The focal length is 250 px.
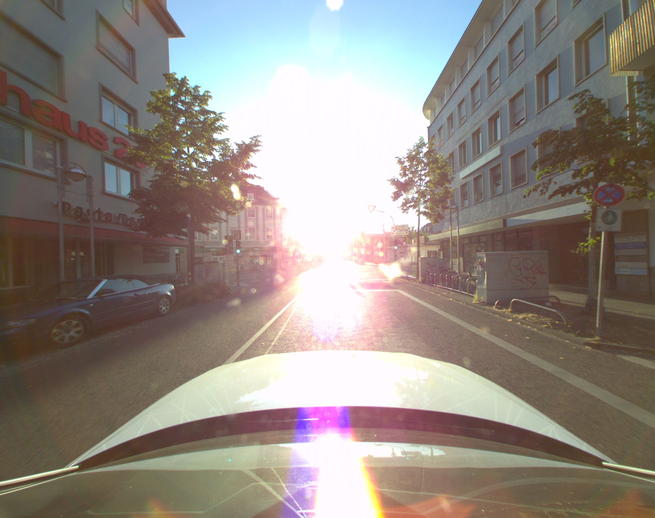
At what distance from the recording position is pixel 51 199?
8711 millimetres

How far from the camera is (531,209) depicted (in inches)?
478

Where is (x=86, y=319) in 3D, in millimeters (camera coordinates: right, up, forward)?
(-5233, -1311, 5229)

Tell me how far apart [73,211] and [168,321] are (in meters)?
6.80

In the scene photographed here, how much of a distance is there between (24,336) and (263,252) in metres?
35.9

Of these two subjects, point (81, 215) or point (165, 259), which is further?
point (165, 259)

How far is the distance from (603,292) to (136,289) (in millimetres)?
15101

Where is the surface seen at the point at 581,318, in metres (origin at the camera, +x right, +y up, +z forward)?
(5.44, -1.30, 5.35)

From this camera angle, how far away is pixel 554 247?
11620 millimetres

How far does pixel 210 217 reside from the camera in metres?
12.4

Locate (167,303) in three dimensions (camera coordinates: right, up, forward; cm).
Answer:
(-528, -145, 784)

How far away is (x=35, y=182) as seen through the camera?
826 centimetres

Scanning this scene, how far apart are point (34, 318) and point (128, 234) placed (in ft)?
26.6

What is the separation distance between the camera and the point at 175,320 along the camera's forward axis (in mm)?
6889

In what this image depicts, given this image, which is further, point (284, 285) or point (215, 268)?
point (284, 285)

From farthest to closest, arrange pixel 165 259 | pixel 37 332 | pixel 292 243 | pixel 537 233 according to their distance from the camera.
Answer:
1. pixel 292 243
2. pixel 165 259
3. pixel 537 233
4. pixel 37 332

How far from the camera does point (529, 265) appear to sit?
7881 millimetres

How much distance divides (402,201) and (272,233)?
3054 centimetres

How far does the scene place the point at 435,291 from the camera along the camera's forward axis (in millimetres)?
10821

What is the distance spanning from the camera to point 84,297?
18.0ft

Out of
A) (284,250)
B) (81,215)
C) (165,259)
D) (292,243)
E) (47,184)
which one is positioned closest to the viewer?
(47,184)

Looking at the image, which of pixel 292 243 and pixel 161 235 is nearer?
pixel 161 235

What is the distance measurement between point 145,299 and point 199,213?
19.3 feet
